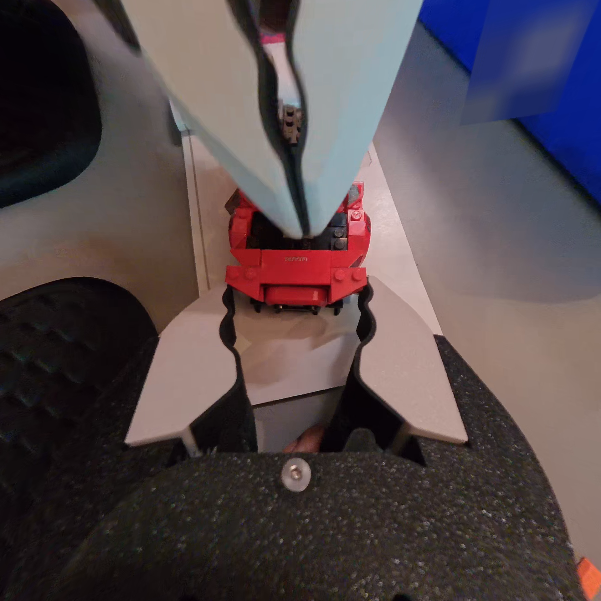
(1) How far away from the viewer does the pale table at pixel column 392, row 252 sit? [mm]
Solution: 153 millimetres
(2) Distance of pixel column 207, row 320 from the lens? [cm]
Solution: 9.7 centimetres
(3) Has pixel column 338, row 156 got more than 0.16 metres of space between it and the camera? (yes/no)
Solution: no
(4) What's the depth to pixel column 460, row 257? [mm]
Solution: 150 millimetres
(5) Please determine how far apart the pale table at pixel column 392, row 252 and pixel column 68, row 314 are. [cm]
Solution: 18.1 centimetres
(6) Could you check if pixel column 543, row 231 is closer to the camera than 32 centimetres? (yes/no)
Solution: yes
